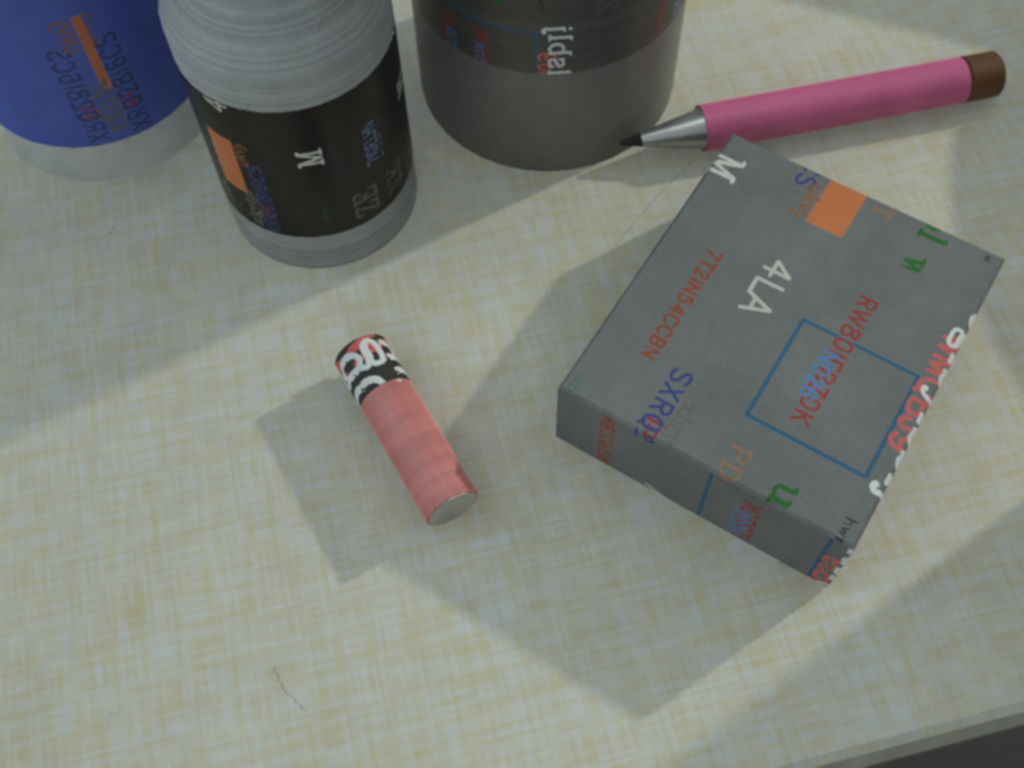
(1) Which is nearest the camera out of the battery at (x=406, y=430) and the point at (x=614, y=224)?
Solution: the battery at (x=406, y=430)
(2) Where along the depth axis is the box at (x=776, y=355), counting from the camera?
Solution: 27.8 cm
(3) What distance separates the marker at (x=831, y=103) from the camera?
Solution: 33.3 cm
(4) What distance separates the box at (x=776, y=355) from the battery at (x=406, y=430)?
Solution: 9.0 cm
(5) which one closer to camera, the point at (x=683, y=49) or the point at (x=688, y=350)?
Solution: the point at (x=688, y=350)
(6) The point at (x=245, y=2) is how far from the camera?
Solution: 25.0 cm
(7) How far off is the point at (x=992, y=75) from whoever took this picture?
Solution: 33.7 cm
(8) Depth of the point at (x=930, y=233) from the viewer?
Solution: 29.4 cm
